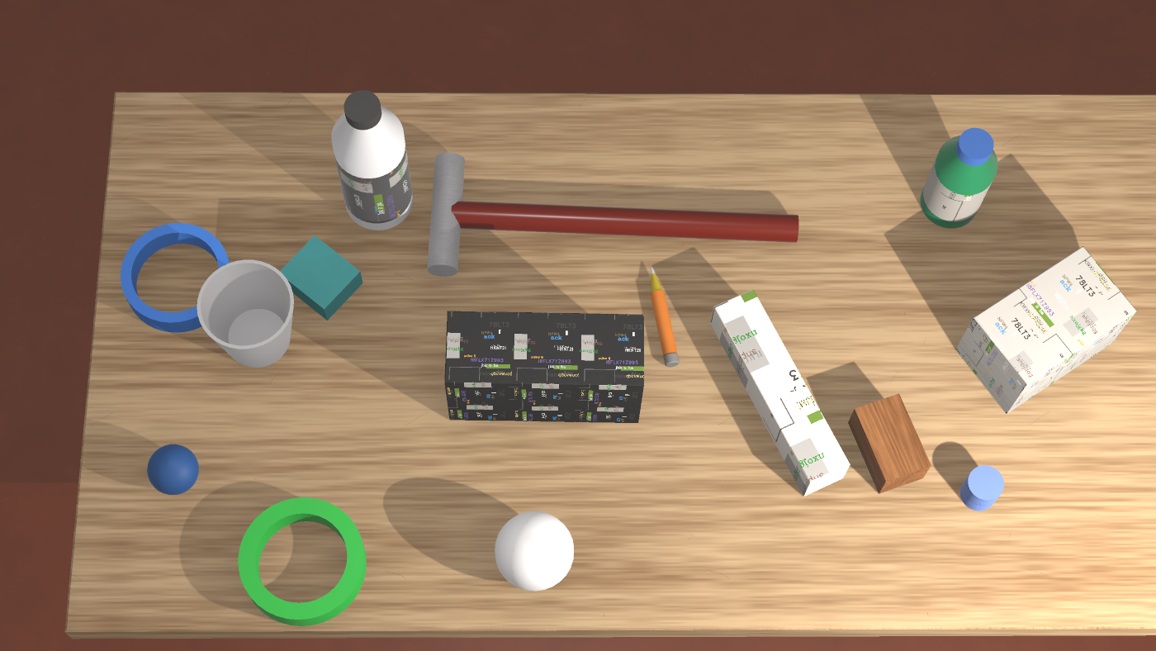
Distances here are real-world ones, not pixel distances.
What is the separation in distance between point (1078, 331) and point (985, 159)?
0.166 meters

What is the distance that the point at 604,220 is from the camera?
170.0 cm

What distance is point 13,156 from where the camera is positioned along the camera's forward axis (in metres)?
2.426

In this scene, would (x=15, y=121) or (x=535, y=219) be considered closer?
(x=535, y=219)

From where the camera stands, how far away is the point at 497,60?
2490 mm

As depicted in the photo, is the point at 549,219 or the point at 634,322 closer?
the point at 634,322

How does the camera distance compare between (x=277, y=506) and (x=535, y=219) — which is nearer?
(x=277, y=506)

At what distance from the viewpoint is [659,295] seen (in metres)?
1.687

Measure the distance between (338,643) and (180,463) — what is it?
664 mm

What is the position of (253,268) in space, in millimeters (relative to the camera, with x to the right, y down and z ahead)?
(-276, -48, 1629)

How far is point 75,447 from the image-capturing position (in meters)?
2.285

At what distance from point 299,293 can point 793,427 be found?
1.467 ft

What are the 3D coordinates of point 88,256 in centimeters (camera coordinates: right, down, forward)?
(-60.8, -8.6, 237.7)

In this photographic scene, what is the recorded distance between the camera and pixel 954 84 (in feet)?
8.167

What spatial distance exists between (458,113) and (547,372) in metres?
0.316

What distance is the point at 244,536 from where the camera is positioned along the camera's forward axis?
158.8 cm

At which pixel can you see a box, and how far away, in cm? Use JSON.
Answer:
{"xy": [544, 367], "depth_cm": 157.1}

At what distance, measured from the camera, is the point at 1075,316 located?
161.7 centimetres
